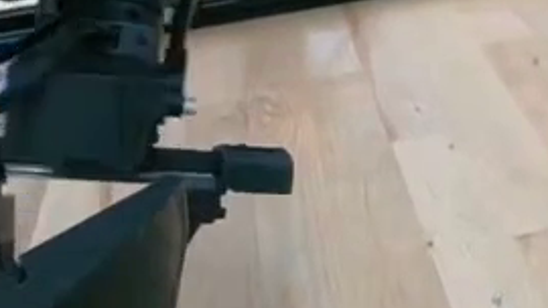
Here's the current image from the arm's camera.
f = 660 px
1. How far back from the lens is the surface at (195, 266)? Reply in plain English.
The surface at (195, 266) is at a depth of 38.1 cm.
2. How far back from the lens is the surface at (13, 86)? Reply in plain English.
The surface at (13, 86) is at a depth of 23.7 cm.
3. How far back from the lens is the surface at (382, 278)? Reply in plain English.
The surface at (382, 278) is at a depth of 35.2 cm.
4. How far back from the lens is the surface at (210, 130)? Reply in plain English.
The surface at (210, 130) is at a depth of 47.8 cm.
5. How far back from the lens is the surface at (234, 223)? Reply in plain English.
The surface at (234, 223) is at a depth of 40.1 cm.
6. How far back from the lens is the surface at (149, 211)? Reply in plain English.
The surface at (149, 211) is at a depth of 9.3 cm.
